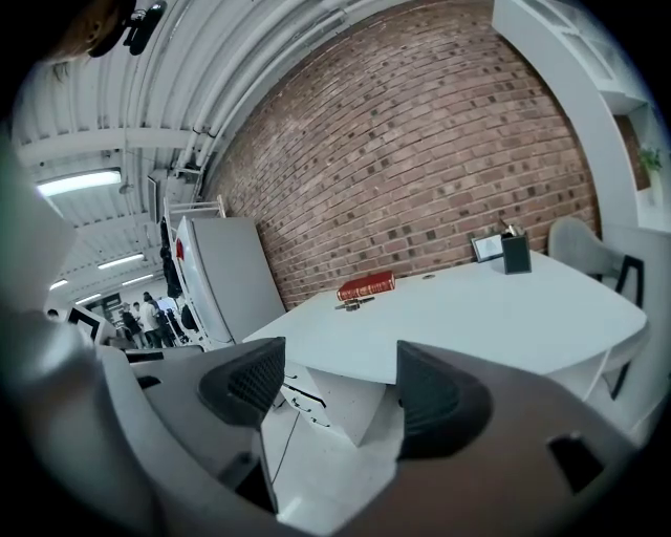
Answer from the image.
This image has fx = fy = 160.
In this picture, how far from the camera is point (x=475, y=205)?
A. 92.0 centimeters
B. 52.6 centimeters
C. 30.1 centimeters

B. 52.6 centimeters

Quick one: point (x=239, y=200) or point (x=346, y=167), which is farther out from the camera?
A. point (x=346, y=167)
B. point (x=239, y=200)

B. point (x=239, y=200)

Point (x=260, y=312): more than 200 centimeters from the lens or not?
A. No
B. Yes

A. No

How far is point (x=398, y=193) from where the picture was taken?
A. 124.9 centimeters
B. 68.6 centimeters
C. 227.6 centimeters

B. 68.6 centimeters

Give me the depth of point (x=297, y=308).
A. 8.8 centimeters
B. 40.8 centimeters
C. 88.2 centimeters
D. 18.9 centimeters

C. 88.2 centimeters

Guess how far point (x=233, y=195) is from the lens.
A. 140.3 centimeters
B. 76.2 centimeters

A. 140.3 centimeters

